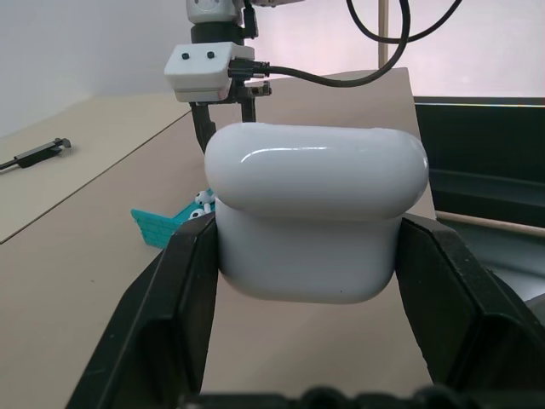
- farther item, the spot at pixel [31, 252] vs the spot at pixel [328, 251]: The spot at pixel [31, 252].
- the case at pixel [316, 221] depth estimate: 8.5 centimeters.
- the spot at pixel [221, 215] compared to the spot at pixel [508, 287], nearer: The spot at pixel [508, 287].
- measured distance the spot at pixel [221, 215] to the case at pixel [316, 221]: 2.4 centimeters.
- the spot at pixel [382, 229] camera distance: 8.5 centimeters.
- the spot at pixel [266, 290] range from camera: 9.1 centimeters.
